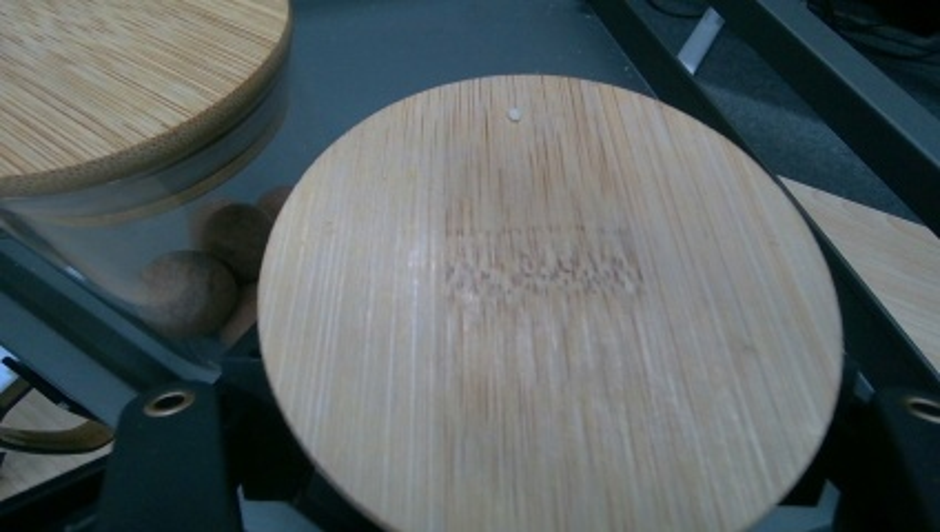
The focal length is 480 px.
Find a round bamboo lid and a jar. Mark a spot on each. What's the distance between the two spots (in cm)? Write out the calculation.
Round bamboo lid: at (621, 366), depth ≈ 5.7 cm
Jar: at (145, 91), depth ≈ 7.3 cm
Gap in the image plane ≈ 7.8 cm
Depth gap = 7.3 - 5.7 = 1.6 cm
Distance = sqrt(gap in the image plane^2 + depth gap^2) = sqrt(7.8^2 + 1.6^2) = 8.0 cm
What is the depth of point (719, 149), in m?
0.073
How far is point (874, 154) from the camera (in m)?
0.121
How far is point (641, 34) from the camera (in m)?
0.208
